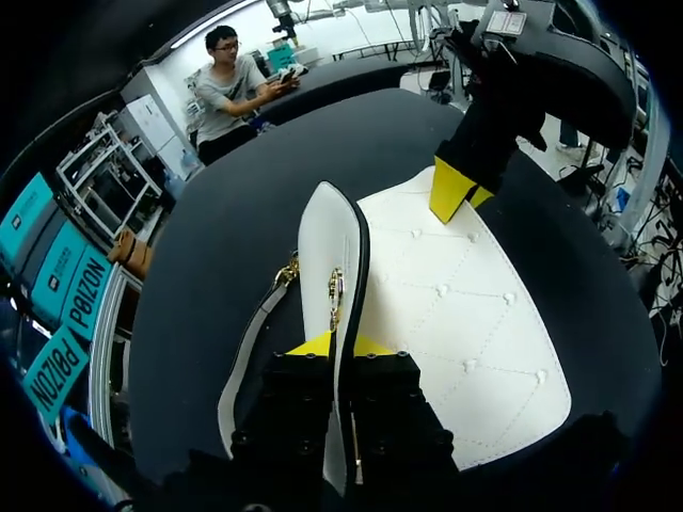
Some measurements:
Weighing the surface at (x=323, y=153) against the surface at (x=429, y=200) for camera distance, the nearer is the surface at (x=429, y=200).
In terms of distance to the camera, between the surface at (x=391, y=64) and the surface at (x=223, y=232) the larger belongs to the surface at (x=391, y=64).
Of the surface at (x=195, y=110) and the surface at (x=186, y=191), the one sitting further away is the surface at (x=195, y=110).
